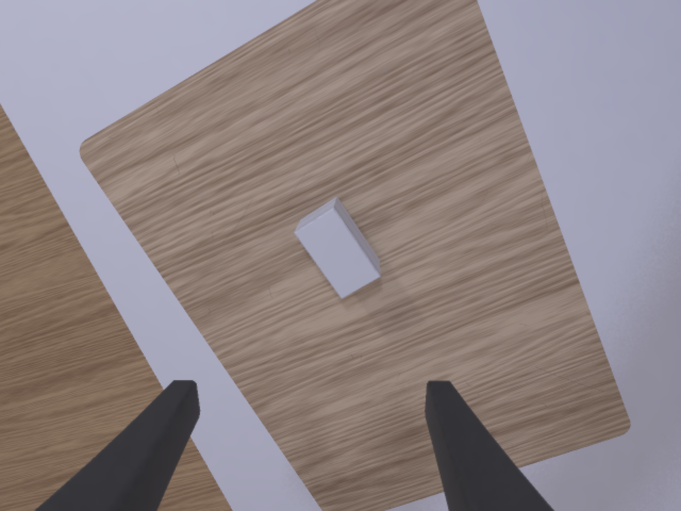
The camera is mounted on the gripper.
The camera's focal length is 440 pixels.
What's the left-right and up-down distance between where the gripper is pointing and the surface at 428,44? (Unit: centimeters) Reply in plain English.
It needs 5.9 centimeters to the right and 11.5 centimeters up.
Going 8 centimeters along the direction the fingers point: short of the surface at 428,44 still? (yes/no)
Yes
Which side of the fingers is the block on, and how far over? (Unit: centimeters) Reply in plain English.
Around 0.6 centimeters to the right.
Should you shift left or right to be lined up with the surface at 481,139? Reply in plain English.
It's right for the surface at 481,139.
